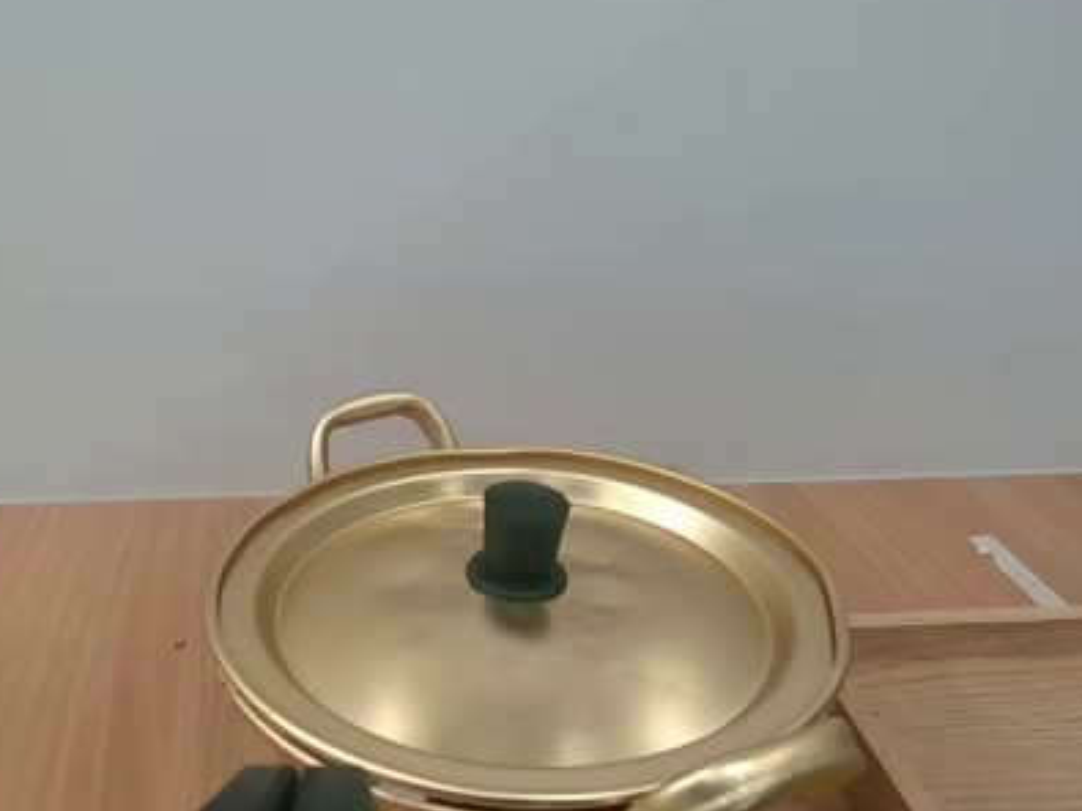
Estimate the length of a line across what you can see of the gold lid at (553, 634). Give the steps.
Actual span ≈ 16.5 cm
Opposite edges: (240, 544), (822, 712)
Span in pixels = √((822 - 240)² + (712 - 544)²) = 606 px
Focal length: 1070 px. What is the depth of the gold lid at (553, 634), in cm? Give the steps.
Depth = focal length × actual span / span in pixels = 1070 × 16.5 / 606 = 29.1 cm
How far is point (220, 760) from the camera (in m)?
0.34
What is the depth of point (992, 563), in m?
0.45
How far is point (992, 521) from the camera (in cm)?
48.3
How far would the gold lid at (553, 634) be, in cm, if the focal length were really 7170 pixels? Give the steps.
Depth = focal length × actual span / span in pixels = 7170 × 16.5 / 606 = 195.2 cm
